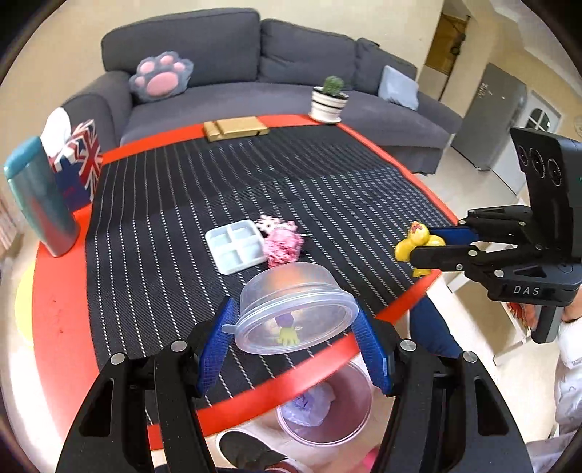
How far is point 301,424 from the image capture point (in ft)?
1.506

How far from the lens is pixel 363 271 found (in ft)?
0.836

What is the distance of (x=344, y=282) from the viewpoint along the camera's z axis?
0.788ft

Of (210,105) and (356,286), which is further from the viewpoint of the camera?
(210,105)

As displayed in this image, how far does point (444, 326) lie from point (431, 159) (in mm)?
1451

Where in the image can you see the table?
[66, 291]

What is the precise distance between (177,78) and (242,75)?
0.393 m

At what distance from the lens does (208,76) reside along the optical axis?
31.06 inches

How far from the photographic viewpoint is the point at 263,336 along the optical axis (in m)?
0.102

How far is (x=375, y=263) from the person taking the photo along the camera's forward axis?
26.6cm

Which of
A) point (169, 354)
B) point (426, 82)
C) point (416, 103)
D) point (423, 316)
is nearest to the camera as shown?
point (169, 354)

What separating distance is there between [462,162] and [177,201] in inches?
133.35

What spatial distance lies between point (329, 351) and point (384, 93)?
164.5 centimetres

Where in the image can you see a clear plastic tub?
(291, 309)

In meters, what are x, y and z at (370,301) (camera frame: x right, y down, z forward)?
(0.084, 0.060, 0.230)

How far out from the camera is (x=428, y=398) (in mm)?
45

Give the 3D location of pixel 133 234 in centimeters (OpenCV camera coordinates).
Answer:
(-19.4, -1.5, 22.1)

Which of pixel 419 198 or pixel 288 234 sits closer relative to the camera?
pixel 288 234

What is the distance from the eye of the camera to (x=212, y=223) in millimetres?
257
